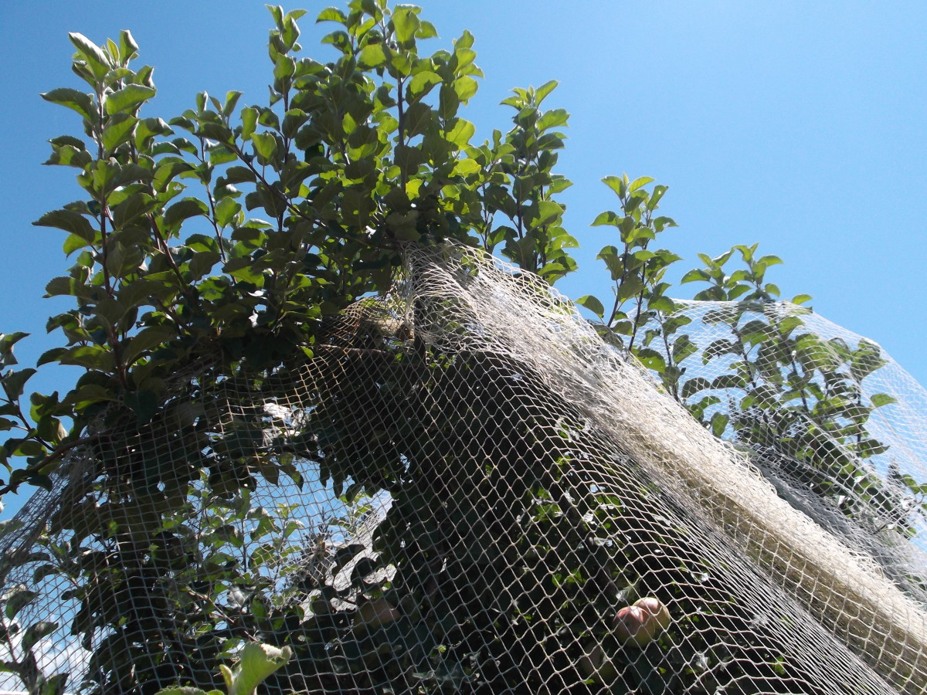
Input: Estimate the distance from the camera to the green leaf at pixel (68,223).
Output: 1.46 m
